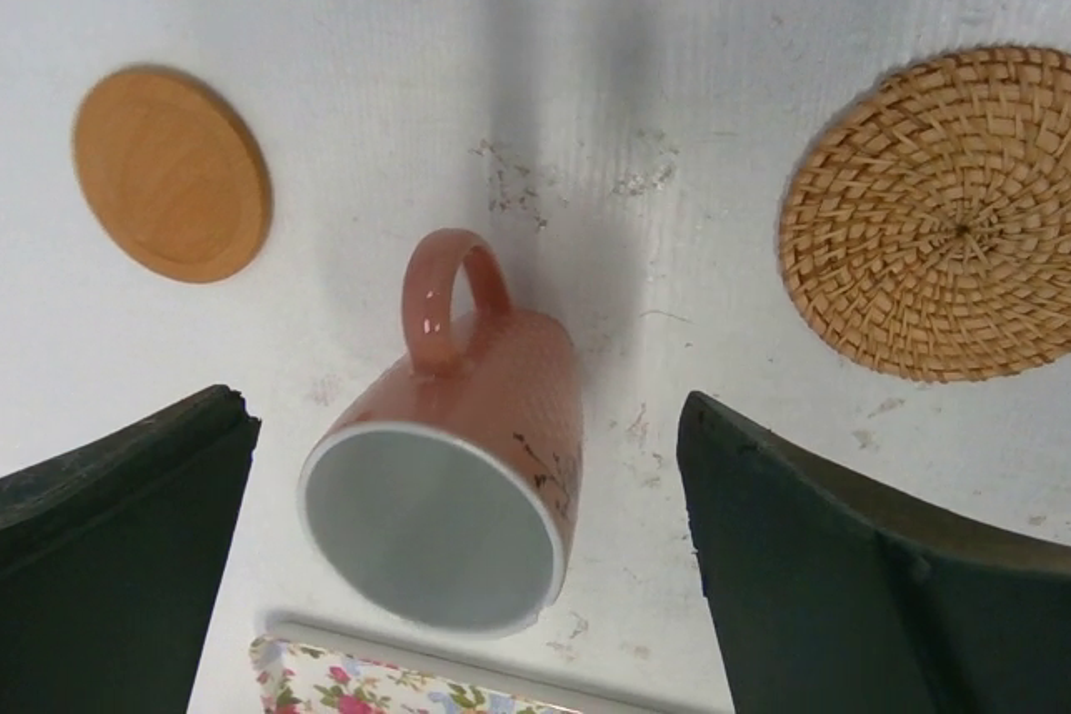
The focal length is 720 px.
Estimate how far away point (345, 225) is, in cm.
28.6
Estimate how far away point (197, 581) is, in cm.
12.3
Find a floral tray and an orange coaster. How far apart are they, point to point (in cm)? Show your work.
Floral tray: at (312, 679), depth ~ 44.2 cm
Orange coaster: at (170, 165), depth ~ 29.0 cm
Offset in the image plane ~ 28.5 cm
Depth offset = 44.2 - 29.0 = 15.2 cm
Distance = sqrt(offset in the image plane**2 + depth offset**2) = sqrt(28.5**2 + 15.2**2) = 32.3 cm
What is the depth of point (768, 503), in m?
0.099
